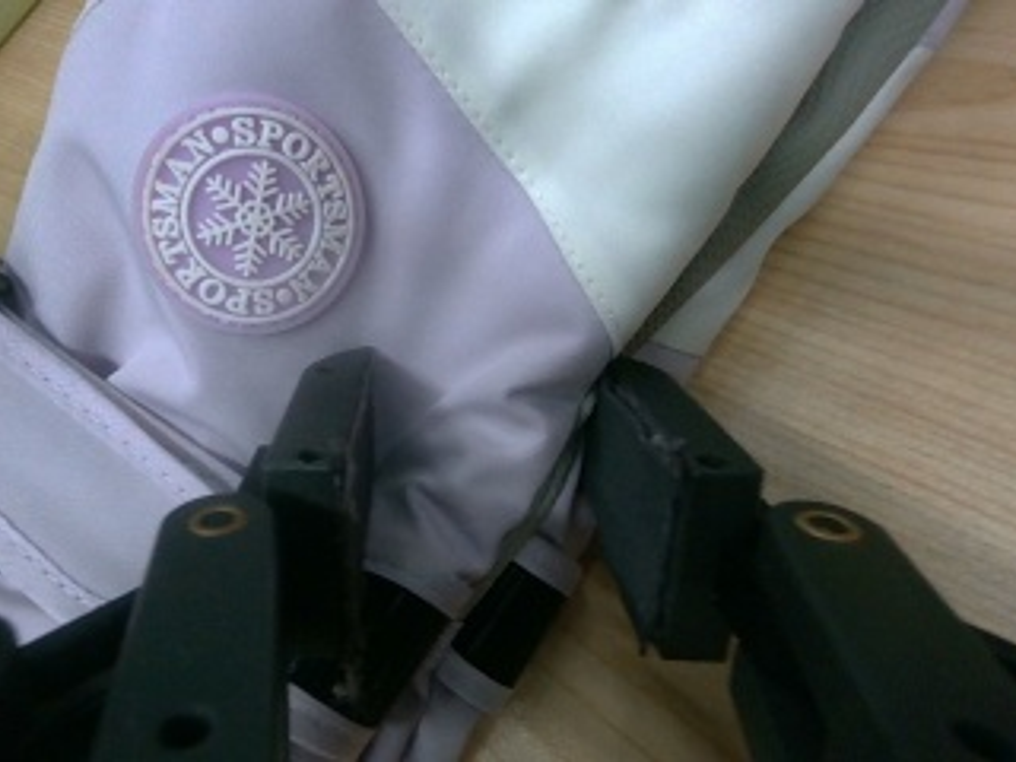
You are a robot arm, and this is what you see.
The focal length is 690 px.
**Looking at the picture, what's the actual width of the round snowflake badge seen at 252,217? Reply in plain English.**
Best guess: 0.029 m.

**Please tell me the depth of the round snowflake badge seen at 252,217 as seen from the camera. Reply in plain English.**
About 0.090 m from the camera.

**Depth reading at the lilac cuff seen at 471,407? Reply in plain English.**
Around 0.090 m.

